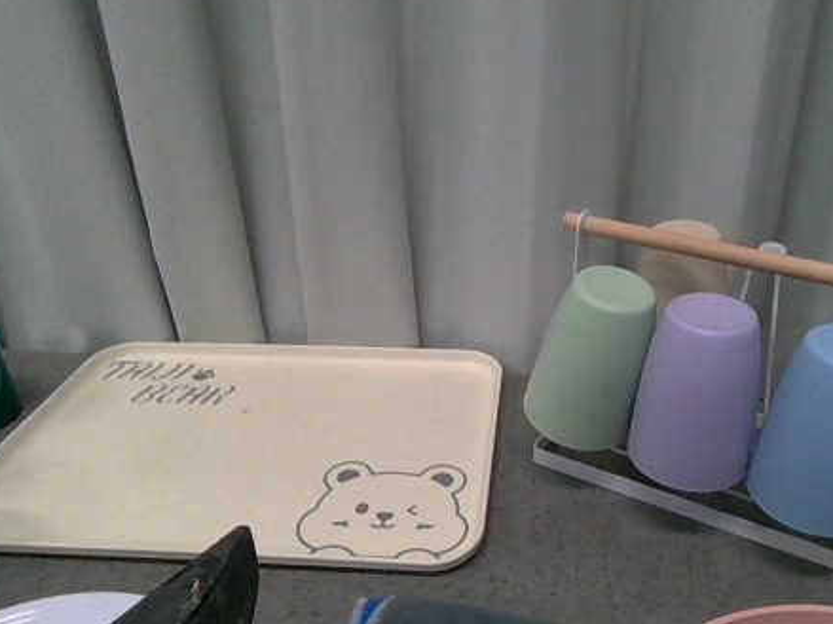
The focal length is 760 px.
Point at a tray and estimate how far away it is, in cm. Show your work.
Location: (351, 454)
Edges: (3, 440), (491, 463)
Size in pixels = sqrt((491 - 3)^2 + (463 - 440)^2) = 489 px
Actual size: about 39.0 cm
Depth = focal length * actual size / size in pixels = 760 * 39.0 / 489 = 60.6 cm
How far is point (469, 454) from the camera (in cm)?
58.6
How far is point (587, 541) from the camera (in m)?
0.509
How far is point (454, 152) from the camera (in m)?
0.609
